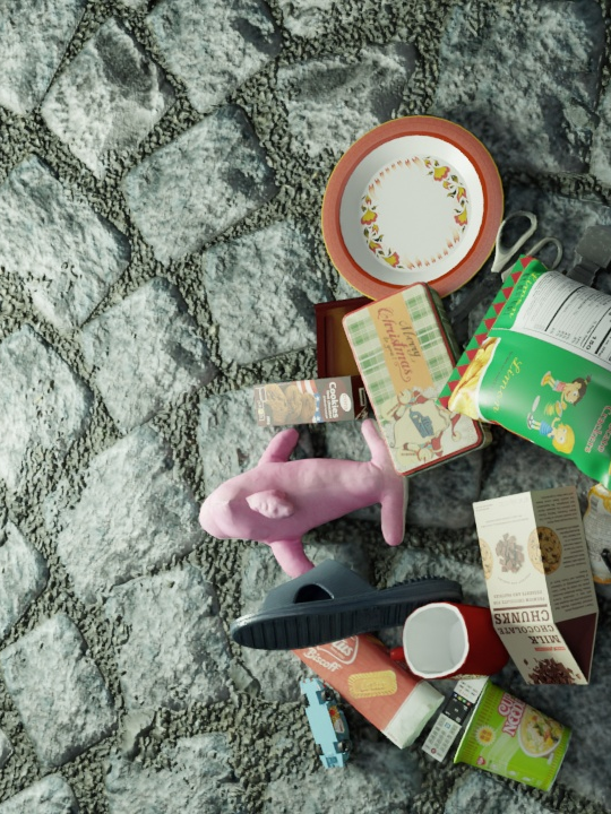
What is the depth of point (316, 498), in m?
1.147
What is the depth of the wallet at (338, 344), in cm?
126.2
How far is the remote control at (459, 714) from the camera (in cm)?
119.5
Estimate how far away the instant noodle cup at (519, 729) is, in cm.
113.7
